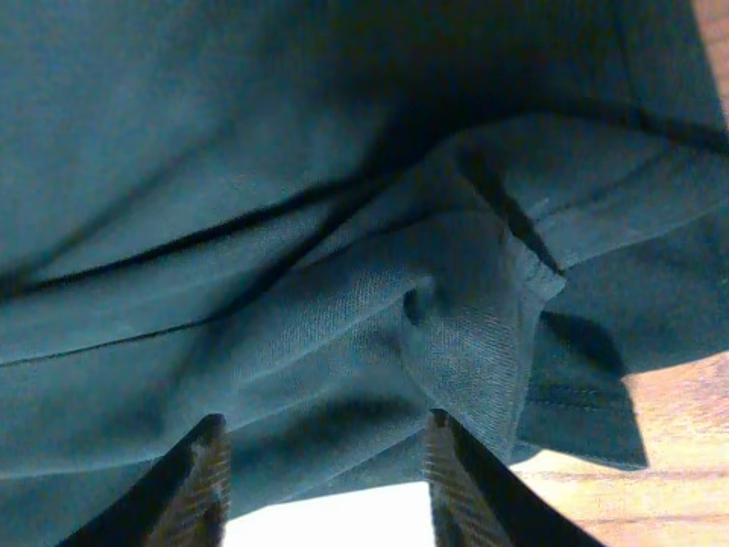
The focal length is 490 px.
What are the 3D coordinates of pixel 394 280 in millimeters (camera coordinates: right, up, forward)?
(7, -2, 131)

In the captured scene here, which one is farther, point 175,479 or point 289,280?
point 289,280

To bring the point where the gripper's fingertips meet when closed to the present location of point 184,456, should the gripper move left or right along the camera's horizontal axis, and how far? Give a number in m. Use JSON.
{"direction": "left", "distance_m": 0.020}

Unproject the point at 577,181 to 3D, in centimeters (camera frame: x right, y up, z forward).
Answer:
(5.8, 2.5, 13.9)

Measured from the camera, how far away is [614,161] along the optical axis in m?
0.138

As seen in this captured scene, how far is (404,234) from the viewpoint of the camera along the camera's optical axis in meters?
0.132

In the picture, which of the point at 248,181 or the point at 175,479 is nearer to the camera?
the point at 175,479

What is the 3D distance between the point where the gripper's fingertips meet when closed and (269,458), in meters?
0.093

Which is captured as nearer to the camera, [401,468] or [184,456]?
[184,456]

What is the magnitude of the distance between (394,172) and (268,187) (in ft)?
0.127

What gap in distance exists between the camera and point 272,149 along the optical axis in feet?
0.482

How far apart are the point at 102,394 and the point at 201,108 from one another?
0.369 feet

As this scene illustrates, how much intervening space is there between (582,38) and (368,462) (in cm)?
14.8

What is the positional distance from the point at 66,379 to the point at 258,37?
0.142m

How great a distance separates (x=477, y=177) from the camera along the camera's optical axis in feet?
0.444

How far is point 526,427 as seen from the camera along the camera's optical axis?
0.519 feet

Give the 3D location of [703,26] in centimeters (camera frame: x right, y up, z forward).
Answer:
(9.0, 6.6, 13.8)

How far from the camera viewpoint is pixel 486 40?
5.48 inches

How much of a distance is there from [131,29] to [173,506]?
13.4cm

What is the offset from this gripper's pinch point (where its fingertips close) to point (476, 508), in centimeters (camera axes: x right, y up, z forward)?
(2.3, 0.4, -2.9)

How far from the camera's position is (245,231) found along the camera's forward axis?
0.153m

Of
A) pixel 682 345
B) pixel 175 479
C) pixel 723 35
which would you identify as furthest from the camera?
pixel 682 345

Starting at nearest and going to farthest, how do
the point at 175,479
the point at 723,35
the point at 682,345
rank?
the point at 175,479, the point at 723,35, the point at 682,345

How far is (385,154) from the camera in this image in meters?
0.147

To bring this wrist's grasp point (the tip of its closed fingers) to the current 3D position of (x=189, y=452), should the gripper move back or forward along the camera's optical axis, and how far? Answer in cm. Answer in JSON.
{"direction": "back", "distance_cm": 1.9}

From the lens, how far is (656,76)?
0.142 metres
